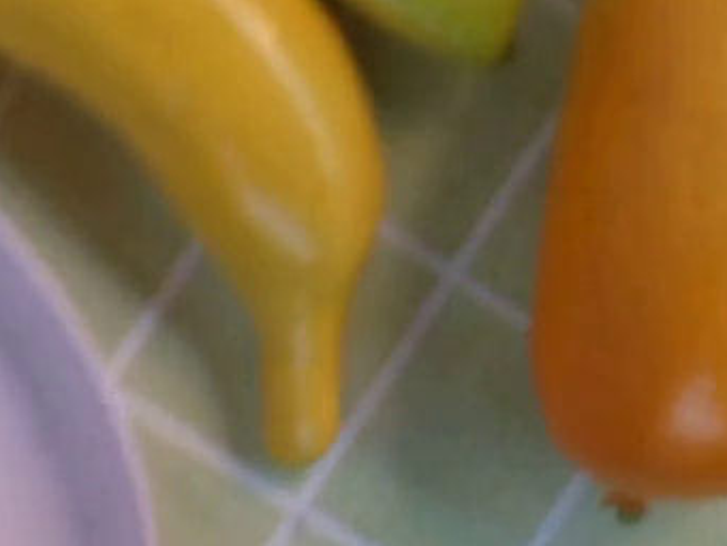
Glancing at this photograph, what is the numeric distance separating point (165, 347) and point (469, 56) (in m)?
0.07

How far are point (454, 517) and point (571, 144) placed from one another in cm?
7.4

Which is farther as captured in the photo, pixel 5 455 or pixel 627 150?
pixel 5 455

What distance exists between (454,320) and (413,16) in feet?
0.18

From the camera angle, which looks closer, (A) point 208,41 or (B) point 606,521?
(A) point 208,41

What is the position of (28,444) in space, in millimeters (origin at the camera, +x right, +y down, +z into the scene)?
(-55, 28, 221)

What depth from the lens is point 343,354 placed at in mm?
222

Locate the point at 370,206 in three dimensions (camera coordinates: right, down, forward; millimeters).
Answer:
(1, -10, 199)

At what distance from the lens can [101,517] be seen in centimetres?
21.7

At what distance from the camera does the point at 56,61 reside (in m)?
0.19

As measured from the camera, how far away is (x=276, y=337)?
20.5cm

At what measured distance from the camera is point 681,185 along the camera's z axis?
0.17 m

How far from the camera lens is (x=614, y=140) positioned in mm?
175

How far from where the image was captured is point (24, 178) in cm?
21.8

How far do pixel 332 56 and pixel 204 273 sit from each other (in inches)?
1.82

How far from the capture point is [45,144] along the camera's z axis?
0.713ft

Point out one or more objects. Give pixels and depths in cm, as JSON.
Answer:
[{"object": "bananas", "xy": [112, 20], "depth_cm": 18.4}]
